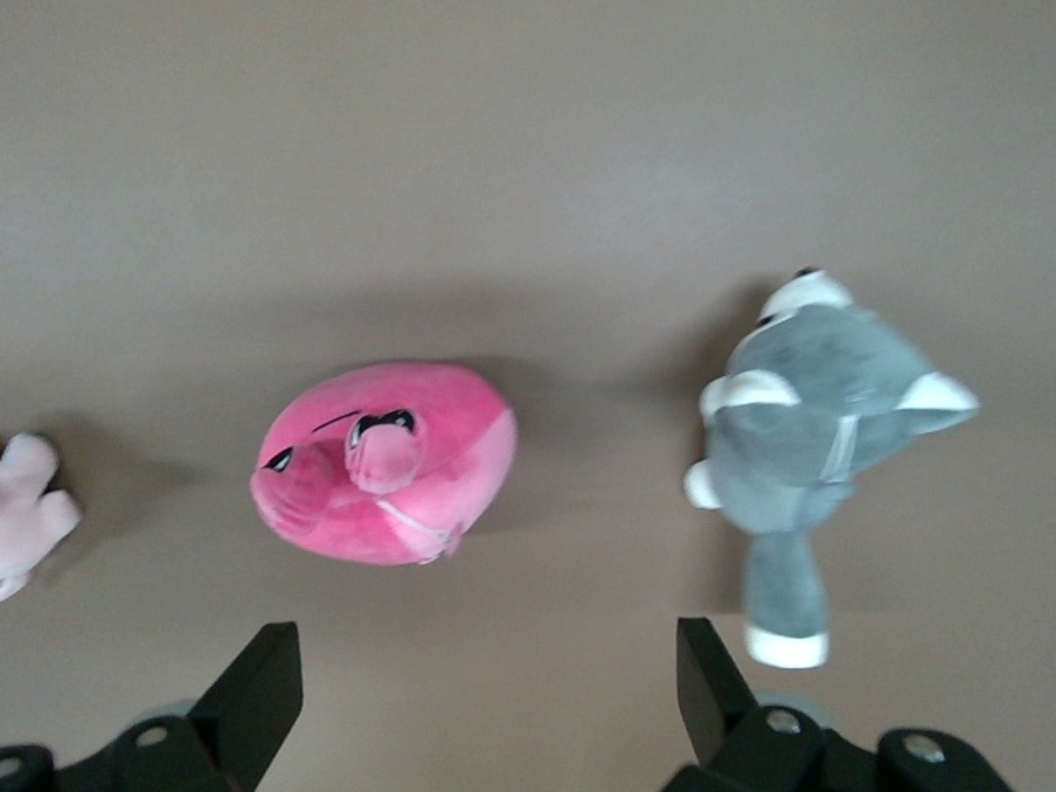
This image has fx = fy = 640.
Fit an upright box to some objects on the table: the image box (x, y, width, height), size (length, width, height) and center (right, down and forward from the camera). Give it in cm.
pink plush toy: [251, 361, 265, 205], [13.7, 13.6, 18.9], [-8.4, 3.6, 44.5] cm
gray plush toy: [685, 271, 293, 397], [26.3, 13.1, 15.9], [17.3, 5.0, 45.0] cm

